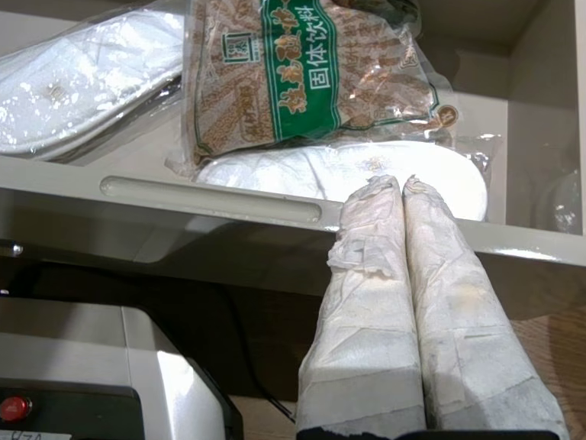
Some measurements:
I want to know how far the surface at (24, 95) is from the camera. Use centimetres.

48.9 centimetres, roughly.

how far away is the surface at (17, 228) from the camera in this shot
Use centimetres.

About 36.9 centimetres from the camera.

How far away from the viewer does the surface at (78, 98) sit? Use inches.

Around 19.3 inches.

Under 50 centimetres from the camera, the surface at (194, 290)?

nope

